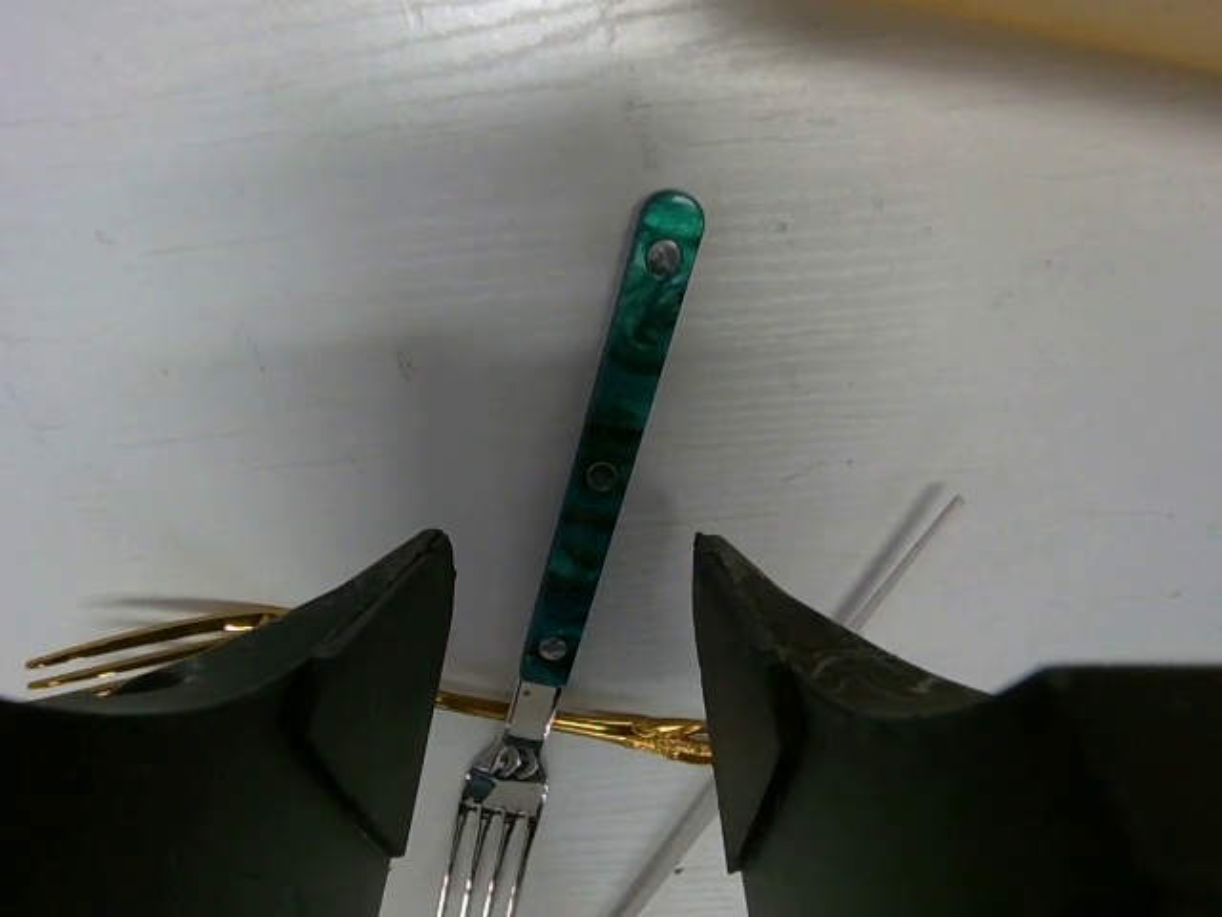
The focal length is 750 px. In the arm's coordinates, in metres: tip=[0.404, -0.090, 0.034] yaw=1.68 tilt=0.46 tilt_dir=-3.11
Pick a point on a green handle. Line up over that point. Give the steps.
Green handle: pixel (608, 459)
Spot straight below the gripper: (570, 517)
Gap right in the image ~ 0.007 m
Gap up in the image ~ 0.013 m
Image right, in the arm's axes = (cos(yaw), sin(yaw)) = (cos(1.68), sin(1.68)) = (-0.109, 0.994)
Image up, in the arm's axes = (-sin(yaw), cos(yaw)) = (-0.994, -0.109)
Move = gap right * image right + gap up * image up = 0.007 * (-0.109, 0.994) + 0.013 * (-0.994, -0.109) = (-0.014, 0.006) m
Target = tip + move = (0.404, -0.090) + (-0.014, 0.006) = (0.390, -0.084) m
Distance to move = sqrt((-0.014)**2 + 0.006**2) = 0.015 m
Lined up already (within 0.02 m)? 0.015 < 0.02, so yes
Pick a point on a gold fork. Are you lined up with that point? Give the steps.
Gold fork: pixel (168, 633)
Spot straight below the gripper: (570, 517)
Gap right in the image ~ -0.101 m
Gap up in the image ~ -0.036 m
Image right, in the arm's axes = (cos(yaw), sin(yaw)) = (cos(1.68), sin(1.68)) = (-0.109, 0.994)
Image up, in the arm's axes = (-sin(yaw), cos(yaw)) = (-0.994, -0.109)
Move = gap right * image right + gap up * image up = -0.101 * (-0.109, 0.994) + (-0.036) * (-0.994, -0.109) = (0.047, -0.096) m
Target = tip + move = (0.404, -0.090) + (0.047, -0.096) = (0.451, -0.186) m
Distance to move = sqrt(0.047**2 + (-0.096)**2) = 0.107 m
Lined up (within 0.02 m)? 0.107 >= 0.02, so no
